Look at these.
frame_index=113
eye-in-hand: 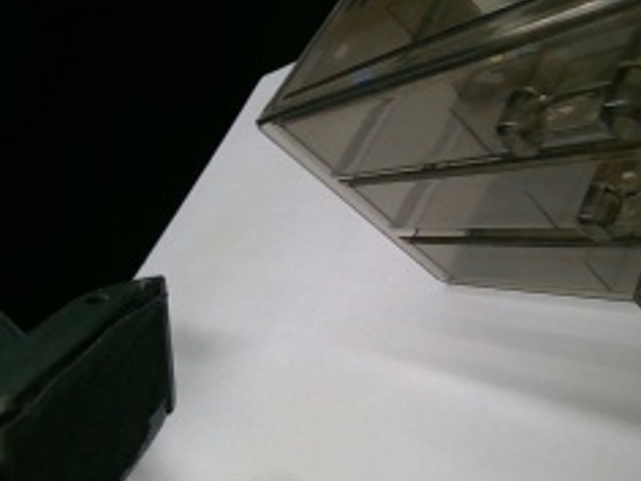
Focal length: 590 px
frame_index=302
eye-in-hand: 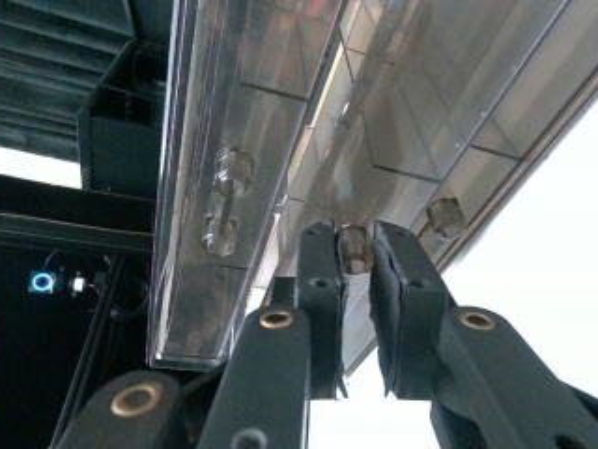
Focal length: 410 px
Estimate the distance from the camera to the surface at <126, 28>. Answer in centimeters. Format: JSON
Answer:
{"value_cm": 201.6}
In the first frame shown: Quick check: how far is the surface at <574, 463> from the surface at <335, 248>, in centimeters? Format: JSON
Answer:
{"value_cm": 20.1}
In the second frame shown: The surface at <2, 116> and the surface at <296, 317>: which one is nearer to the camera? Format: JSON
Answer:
{"value": "surface at <296, 317>"}
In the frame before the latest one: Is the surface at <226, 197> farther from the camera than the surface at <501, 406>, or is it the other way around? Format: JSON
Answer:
{"value": "surface at <226, 197>"}
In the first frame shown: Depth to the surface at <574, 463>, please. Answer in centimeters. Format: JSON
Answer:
{"value_cm": 15.9}
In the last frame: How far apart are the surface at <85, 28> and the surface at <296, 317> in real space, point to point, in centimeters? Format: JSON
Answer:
{"value_cm": 246.6}
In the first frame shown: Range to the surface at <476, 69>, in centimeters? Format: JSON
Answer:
{"value_cm": 12.2}
